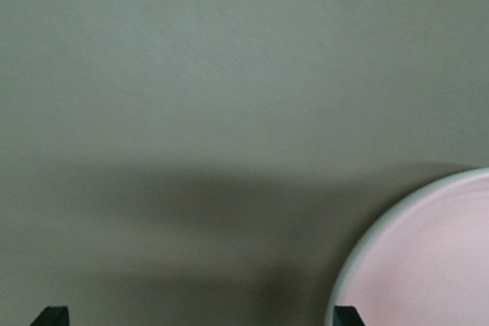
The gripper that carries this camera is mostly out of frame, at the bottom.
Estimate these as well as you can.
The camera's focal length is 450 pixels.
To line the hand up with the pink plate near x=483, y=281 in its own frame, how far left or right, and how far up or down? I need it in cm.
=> Right: 16.3 cm, down: 2.9 cm.
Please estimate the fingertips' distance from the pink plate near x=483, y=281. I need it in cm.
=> 19.6 cm.
